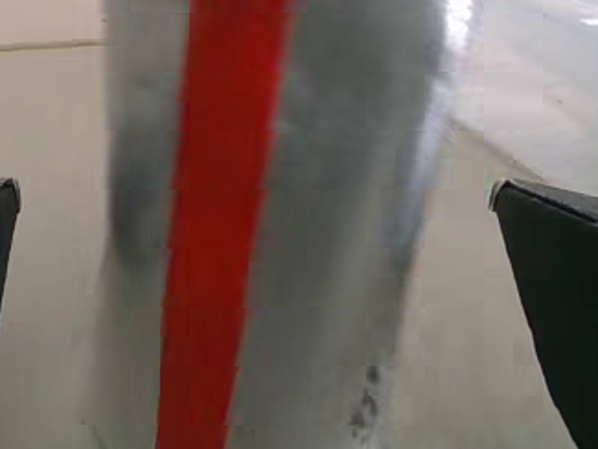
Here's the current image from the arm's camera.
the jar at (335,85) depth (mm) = 76
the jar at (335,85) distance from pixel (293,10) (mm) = 9
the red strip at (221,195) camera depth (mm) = 82
